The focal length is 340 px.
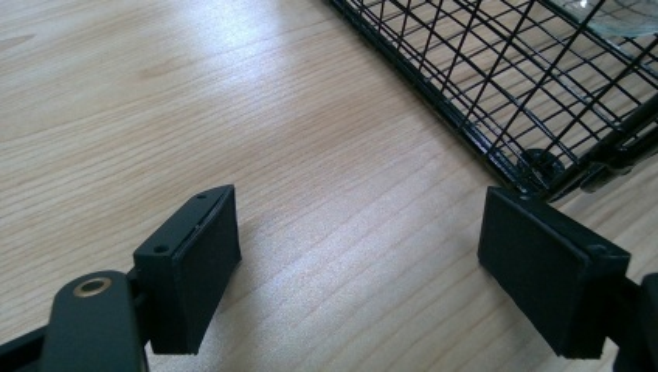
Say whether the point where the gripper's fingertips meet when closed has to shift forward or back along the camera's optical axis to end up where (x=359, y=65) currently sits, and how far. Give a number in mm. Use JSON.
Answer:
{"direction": "forward", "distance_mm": 30}

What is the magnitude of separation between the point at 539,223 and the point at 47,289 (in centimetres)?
13.2

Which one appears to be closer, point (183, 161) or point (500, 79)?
point (183, 161)

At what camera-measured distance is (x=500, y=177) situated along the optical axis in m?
0.12

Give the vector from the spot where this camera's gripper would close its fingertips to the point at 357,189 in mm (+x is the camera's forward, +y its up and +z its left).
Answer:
(2, 6, 0)

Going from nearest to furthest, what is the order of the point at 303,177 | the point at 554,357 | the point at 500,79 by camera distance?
the point at 554,357, the point at 303,177, the point at 500,79

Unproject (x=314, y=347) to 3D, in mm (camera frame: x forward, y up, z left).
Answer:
(92, -44, 4)

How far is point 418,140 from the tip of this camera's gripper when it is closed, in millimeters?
36

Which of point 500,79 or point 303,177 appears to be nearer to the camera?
point 303,177

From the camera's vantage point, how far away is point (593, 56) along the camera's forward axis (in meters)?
0.14

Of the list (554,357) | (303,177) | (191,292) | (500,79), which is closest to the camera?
(191,292)

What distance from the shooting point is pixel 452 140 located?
12.5 cm

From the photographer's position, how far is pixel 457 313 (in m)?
0.10

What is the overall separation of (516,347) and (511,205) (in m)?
0.04

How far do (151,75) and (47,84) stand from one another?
42 mm

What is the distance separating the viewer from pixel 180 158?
121 millimetres

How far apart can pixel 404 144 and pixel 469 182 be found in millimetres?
26

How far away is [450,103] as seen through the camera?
0.412 ft

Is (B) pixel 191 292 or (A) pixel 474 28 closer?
(B) pixel 191 292

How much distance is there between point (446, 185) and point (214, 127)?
3.43 inches

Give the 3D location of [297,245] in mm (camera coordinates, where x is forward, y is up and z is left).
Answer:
(106, -19, 10)

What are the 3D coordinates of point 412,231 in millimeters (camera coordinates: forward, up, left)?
(108, -15, -26)

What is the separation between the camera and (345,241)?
0.11 m

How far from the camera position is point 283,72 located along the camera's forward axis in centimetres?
14.2

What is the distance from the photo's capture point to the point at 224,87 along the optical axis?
13.7cm

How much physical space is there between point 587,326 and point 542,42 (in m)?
0.14

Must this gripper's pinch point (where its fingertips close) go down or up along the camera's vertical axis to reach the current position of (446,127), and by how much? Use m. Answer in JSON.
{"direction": "up", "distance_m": 0.030}
